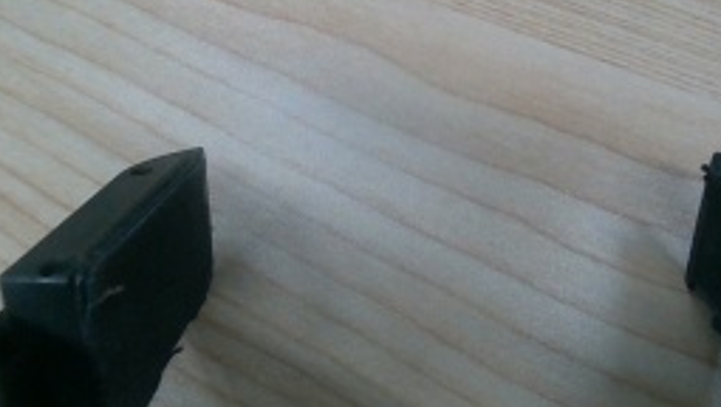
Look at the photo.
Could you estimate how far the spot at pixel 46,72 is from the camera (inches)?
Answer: Roughly 5.0 inches
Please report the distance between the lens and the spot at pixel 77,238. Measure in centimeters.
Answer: Roughly 6.9 centimeters
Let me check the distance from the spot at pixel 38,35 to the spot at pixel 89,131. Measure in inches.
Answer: Roughly 1.1 inches
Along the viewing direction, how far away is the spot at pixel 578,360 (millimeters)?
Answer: Roughly 105 millimeters
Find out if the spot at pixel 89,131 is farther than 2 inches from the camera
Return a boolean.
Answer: True
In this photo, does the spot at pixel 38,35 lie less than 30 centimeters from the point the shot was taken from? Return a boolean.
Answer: True
